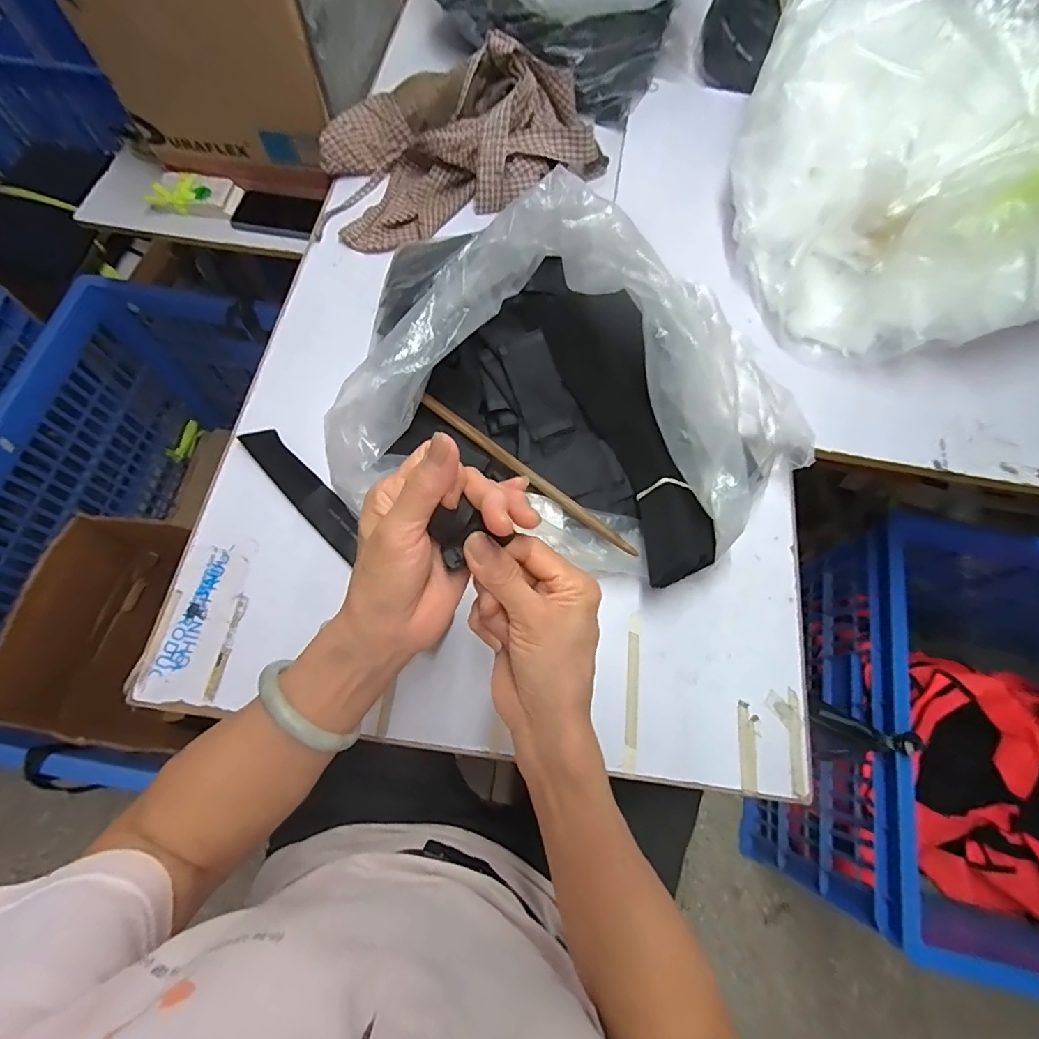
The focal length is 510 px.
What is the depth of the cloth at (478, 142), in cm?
66.9
